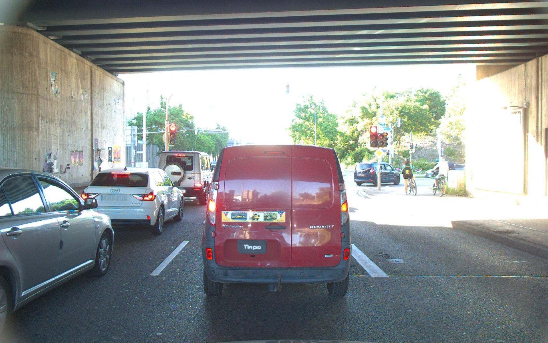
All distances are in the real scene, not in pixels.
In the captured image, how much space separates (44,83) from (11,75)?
3.29 ft

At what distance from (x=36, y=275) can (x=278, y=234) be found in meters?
2.41

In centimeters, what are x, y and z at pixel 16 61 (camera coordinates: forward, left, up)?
(1197, 681, 264)

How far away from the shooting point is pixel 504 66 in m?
18.9

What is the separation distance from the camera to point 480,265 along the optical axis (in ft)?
23.9

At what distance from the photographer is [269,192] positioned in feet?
16.5

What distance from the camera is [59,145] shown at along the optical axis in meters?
13.8

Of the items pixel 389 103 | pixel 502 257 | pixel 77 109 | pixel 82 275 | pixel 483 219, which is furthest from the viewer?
pixel 389 103

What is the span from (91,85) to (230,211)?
13314mm

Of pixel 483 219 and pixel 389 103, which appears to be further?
pixel 389 103

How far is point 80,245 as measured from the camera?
17.8 feet

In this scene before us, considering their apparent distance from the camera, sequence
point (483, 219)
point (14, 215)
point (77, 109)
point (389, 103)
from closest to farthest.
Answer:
1. point (14, 215)
2. point (483, 219)
3. point (77, 109)
4. point (389, 103)

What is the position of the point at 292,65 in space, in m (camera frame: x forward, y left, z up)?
(18.91, -0.58, 4.02)

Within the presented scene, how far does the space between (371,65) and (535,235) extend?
10.6m

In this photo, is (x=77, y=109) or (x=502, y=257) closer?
(x=502, y=257)

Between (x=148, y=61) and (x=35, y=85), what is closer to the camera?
(x=35, y=85)

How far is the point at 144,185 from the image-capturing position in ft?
32.6

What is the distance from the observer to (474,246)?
9.24 m

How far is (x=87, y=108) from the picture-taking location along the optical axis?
15.9 meters

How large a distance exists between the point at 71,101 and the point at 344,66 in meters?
10.2

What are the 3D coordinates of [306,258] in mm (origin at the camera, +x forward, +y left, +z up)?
(5075, -311, -937)

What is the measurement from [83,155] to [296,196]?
12.5 meters

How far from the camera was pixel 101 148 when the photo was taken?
1725 cm
